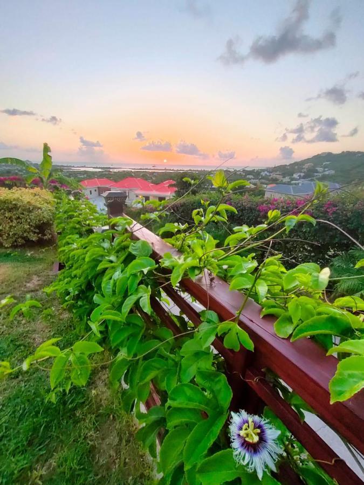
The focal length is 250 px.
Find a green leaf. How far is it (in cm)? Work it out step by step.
Pixel: (323, 326)
Edges: (293, 332), (349, 323)
Size in the image = √((349 - 293)² + (332 - 323)²) = 57 px
Actual size ≈ 8.5 cm
Distance = focal length × actual size / size in the image = 250 × 8.5 / 57 = 37.3 cm
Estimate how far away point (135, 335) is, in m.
0.529
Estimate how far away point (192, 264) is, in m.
0.482
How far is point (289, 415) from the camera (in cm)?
40.1
